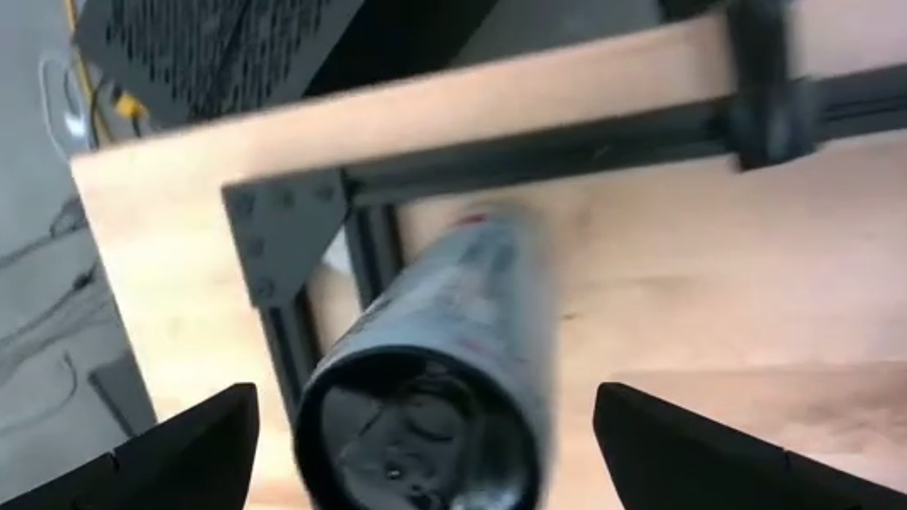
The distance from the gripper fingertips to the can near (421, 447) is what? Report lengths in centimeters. Close to 1.0 cm.
